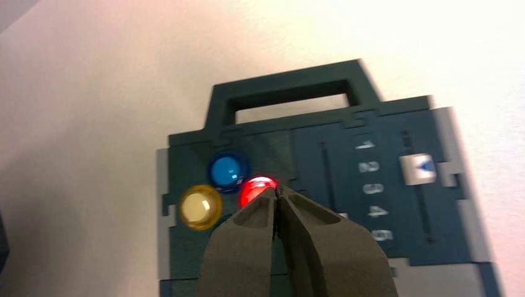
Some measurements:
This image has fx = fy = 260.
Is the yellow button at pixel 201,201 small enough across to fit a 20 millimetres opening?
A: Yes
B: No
B
